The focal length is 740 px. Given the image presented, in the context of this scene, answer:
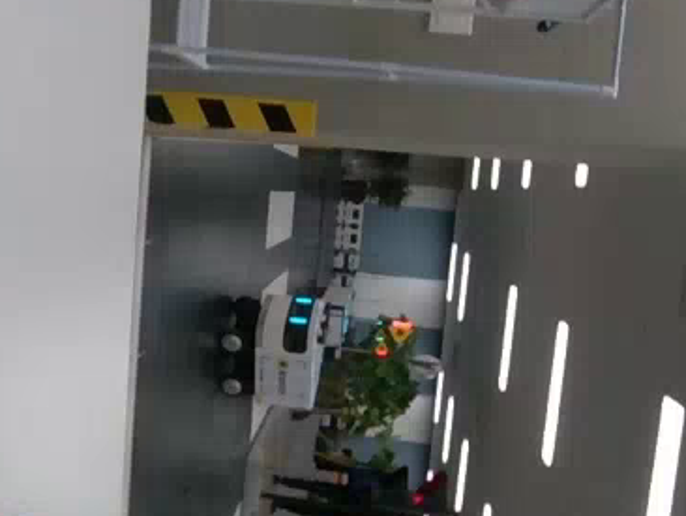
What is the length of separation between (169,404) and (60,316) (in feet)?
11.692

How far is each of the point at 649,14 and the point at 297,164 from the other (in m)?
6.706

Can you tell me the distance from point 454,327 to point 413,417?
1.383 meters

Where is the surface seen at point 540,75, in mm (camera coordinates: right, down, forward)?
(550, -512, 2136)

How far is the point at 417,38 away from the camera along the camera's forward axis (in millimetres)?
2151

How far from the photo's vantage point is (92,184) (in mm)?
523

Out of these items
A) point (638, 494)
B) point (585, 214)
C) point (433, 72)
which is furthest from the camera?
point (585, 214)

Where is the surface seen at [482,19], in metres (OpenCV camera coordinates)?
(0.390, -0.675, 2.129)

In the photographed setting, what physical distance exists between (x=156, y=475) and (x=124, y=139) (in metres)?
3.504

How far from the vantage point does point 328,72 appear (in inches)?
81.51

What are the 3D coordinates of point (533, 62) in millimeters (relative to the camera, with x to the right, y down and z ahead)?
(529, -549, 2133)

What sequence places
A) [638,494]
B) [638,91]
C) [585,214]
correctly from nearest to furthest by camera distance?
1. [638,91]
2. [638,494]
3. [585,214]

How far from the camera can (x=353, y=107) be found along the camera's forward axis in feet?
7.133

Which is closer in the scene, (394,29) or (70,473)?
(70,473)

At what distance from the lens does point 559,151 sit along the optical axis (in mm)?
2390

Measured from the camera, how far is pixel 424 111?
7.094ft

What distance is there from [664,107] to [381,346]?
7888 mm

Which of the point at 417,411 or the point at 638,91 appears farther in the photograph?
the point at 417,411

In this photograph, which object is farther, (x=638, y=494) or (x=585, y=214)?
(x=585, y=214)

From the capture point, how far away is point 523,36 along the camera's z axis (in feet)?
6.975

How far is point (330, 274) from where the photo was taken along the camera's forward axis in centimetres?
1077.1

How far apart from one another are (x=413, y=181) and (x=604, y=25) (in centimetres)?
853.7

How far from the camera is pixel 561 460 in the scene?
6.119 m
